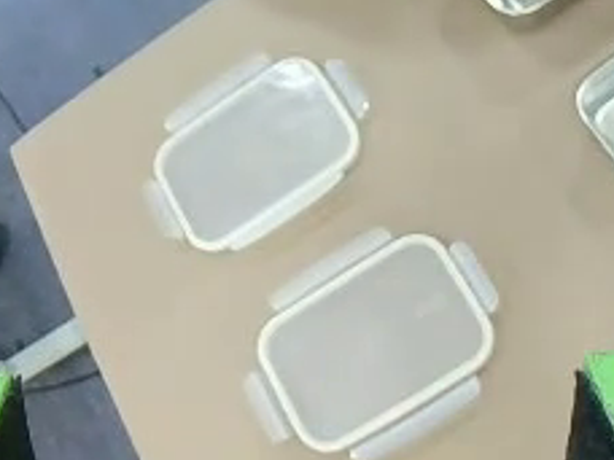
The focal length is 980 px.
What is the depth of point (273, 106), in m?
0.92
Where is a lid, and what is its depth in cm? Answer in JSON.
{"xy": [386, 329], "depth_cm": 81.3}
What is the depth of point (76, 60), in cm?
215.6
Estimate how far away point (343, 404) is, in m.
0.80
